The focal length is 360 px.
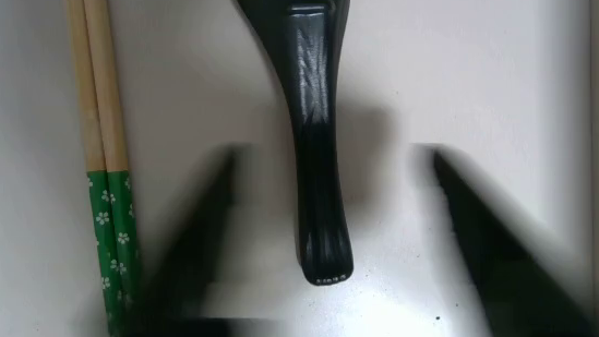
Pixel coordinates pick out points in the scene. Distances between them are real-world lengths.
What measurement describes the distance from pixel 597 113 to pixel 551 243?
6.6 cm

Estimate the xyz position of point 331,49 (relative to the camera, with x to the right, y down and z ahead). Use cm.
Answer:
(1.2, -4.5, 13.5)

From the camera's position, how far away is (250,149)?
15.0 cm

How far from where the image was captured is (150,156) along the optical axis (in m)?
0.146

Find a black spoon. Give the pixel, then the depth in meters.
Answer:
(310,119), 0.138 meters

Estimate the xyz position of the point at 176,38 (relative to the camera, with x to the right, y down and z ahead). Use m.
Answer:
(-0.050, -0.053, 0.144)

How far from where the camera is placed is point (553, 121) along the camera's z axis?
6.47 inches

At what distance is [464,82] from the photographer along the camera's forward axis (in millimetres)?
157

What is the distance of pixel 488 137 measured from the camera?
162mm

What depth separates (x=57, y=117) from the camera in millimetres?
140

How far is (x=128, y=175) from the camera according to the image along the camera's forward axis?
0.140 metres

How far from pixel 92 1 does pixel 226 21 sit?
0.048m

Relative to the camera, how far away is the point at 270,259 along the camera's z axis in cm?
15.8

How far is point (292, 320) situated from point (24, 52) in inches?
6.05

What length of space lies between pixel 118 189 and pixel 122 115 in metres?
0.029
